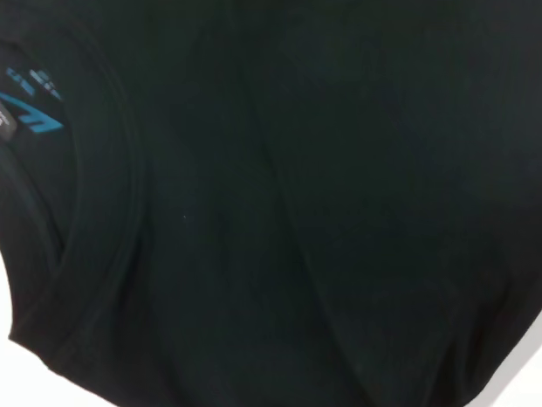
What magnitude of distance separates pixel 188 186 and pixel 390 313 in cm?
10.1

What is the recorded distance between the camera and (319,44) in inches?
9.20

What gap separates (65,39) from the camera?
248 millimetres

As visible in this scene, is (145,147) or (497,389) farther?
(145,147)

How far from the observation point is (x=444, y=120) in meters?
0.222

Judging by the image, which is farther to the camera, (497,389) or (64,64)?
(64,64)

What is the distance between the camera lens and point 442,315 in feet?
0.690

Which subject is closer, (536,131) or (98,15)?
(536,131)

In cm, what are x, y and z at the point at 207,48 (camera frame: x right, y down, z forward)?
(-2.9, -7.0, 23.9)

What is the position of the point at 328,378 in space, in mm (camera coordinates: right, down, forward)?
(24, 72, 220)

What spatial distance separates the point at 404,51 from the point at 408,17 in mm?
15

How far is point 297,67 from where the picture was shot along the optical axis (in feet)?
0.767

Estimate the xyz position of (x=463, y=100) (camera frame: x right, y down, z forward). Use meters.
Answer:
(0.080, -0.043, 0.221)

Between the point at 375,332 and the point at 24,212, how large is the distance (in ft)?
0.525

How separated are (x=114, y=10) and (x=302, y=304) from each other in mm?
159

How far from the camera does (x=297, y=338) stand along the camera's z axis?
224 mm

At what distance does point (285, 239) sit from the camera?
0.744 ft

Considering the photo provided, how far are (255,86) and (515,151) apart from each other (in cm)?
11.2

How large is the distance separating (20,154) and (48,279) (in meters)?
0.058

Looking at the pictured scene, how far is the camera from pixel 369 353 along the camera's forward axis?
0.215m

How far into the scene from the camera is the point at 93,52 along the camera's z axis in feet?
0.804
